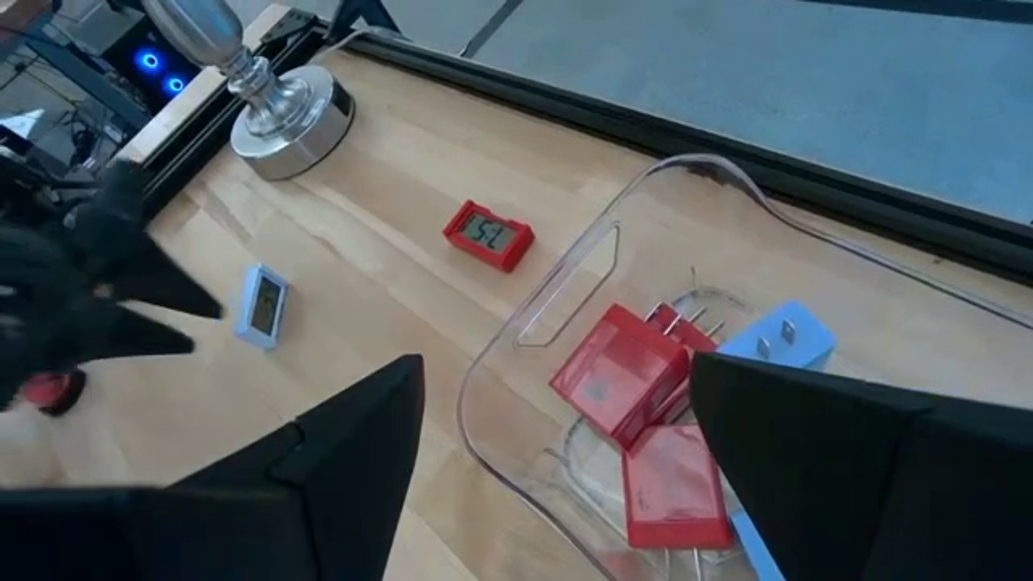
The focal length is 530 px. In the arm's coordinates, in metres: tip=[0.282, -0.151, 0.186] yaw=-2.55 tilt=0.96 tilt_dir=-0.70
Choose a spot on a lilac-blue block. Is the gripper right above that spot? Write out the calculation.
Lilac-blue block: at (783, 342)
Where the gripper would land: (668, 501)
Gap right in the image ≈ 0.062 m
Gap up in the image ≈ 0.060 m
Image right, in the arm's axes = (cos(yaw), sin(yaw)) = (cos(-2.55), sin(-2.55)) = (-0.830, -0.558)
Image up, in the arm's axes = (-sin(yaw), cos(yaw)) = (0.558, -0.830)
Move = gap right · image right + gap up · image up = 0.062 · (-0.830, -0.558) + 0.060 · (0.558, -0.830) = (-0.018, -0.084) m
Goal = tip + move = (0.282, -0.151) + (-0.018, -0.084) = (0.264, -0.235) m
Distance to move = √((-0.018)² + (-0.084)²) = 0.086 m
Lined up (within 0.02 m)? 0.086 ≥ 0.02, so no
